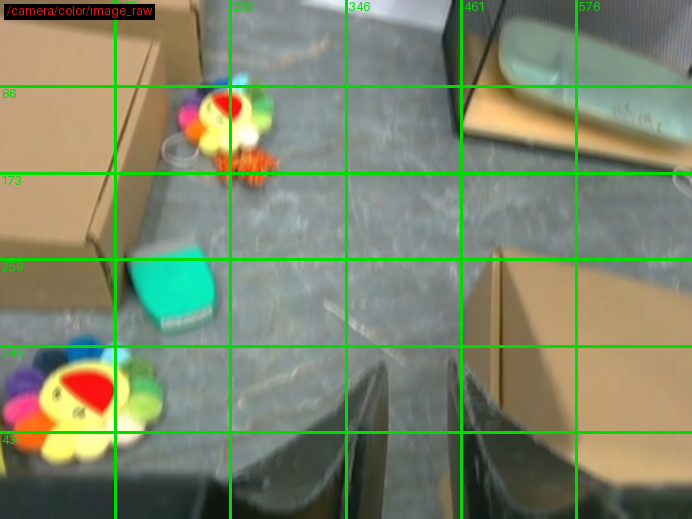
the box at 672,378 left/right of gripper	right
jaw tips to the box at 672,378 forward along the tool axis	2.2 inches
